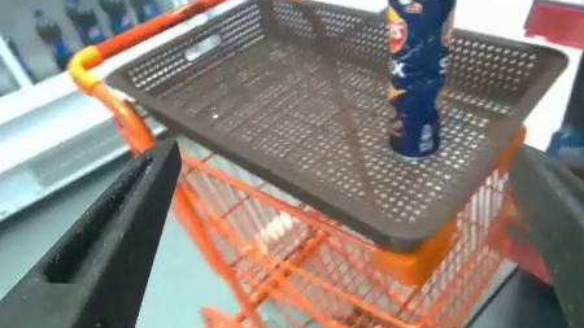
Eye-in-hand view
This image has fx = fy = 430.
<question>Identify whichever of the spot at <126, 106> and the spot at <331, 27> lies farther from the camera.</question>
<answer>The spot at <331, 27>.</answer>
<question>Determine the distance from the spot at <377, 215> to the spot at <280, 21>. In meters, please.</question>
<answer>Roughly 0.521 m.</answer>
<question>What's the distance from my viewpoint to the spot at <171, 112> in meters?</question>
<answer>Roughly 0.550 m.</answer>
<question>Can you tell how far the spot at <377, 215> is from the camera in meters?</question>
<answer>Roughly 0.373 m.</answer>
